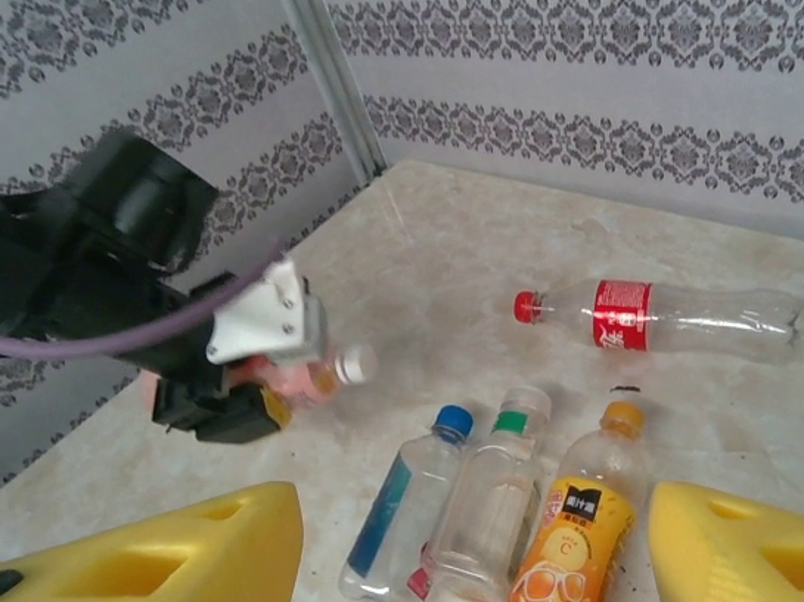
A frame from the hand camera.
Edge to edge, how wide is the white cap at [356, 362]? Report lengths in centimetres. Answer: 3.2cm.
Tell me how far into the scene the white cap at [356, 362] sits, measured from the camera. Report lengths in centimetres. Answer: 42.8cm.
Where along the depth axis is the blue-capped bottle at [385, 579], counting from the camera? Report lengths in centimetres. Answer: 40.1cm.
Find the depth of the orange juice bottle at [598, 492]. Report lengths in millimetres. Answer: 382mm.
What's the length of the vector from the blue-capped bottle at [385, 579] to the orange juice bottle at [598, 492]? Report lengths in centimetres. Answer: 15.9cm.
